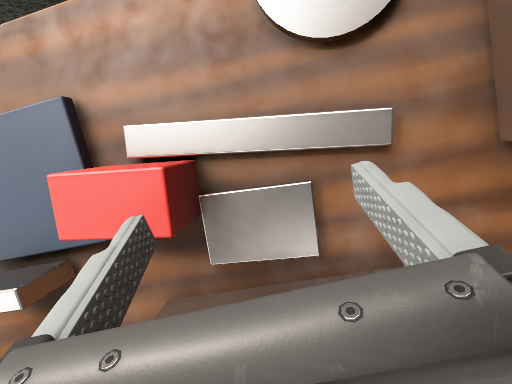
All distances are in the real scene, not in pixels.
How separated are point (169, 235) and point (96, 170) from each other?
0.204 feet

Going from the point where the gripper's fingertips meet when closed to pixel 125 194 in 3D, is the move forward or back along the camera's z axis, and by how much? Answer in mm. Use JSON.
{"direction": "forward", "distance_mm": 24}

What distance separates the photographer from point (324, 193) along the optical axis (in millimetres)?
220

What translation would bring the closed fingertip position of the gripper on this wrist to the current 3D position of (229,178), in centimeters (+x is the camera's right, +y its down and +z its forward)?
(-1.7, -1.8, 7.5)

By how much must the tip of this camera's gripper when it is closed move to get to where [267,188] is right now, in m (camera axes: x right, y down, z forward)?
(0.013, -0.010, 0.065)

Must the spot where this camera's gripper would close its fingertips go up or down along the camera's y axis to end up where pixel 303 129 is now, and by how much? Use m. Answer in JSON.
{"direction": "up", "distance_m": 0.052}

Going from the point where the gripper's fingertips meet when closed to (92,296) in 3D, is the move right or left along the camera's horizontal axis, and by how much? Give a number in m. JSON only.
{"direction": "left", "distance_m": 0.054}

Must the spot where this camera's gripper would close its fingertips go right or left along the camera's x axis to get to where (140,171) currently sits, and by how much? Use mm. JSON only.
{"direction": "left", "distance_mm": 66}

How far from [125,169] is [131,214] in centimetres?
2.8

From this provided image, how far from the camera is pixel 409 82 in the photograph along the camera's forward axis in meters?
0.199

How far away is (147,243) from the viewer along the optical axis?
0.488ft

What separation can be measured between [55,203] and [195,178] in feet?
0.304

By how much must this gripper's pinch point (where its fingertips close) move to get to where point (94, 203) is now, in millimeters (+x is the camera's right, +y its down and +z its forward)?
(-98, 0, 28)

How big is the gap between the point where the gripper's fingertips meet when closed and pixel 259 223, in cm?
7.3

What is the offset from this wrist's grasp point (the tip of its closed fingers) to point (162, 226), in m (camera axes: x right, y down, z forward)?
(-0.054, 0.014, 0.025)

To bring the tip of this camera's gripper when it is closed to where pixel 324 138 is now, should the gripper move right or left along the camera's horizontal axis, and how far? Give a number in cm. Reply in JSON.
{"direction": "right", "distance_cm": 5.3}

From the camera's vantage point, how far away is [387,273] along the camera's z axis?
0.203ft

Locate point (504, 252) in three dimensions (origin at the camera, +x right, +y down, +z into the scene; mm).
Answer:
(63, 15, 73)

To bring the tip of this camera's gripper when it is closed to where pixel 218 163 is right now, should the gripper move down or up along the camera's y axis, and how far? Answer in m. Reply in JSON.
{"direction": "up", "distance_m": 0.030}

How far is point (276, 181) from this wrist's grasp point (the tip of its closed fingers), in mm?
75
